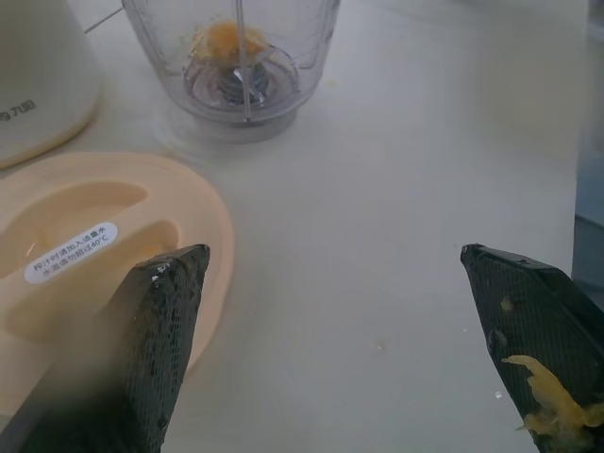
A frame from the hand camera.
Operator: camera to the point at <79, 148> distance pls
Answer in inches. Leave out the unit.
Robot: 9.0
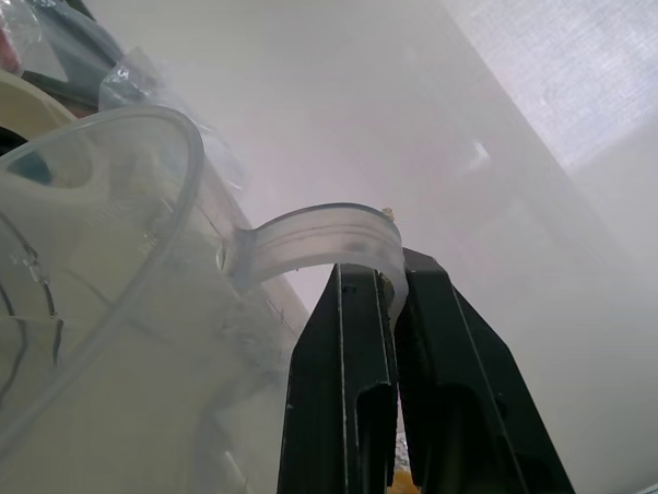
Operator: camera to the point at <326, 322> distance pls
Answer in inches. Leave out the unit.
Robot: 2.8
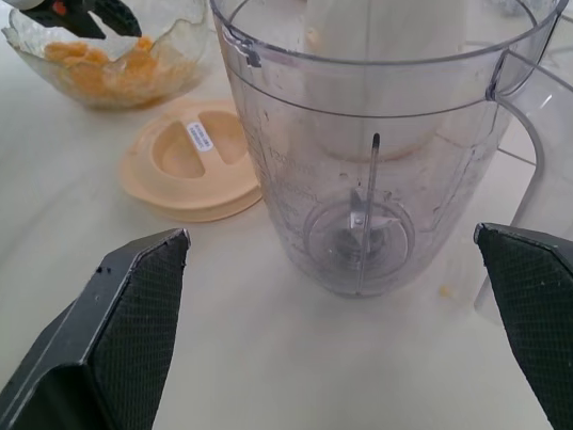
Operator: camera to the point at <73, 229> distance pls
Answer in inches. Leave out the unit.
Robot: 12.3
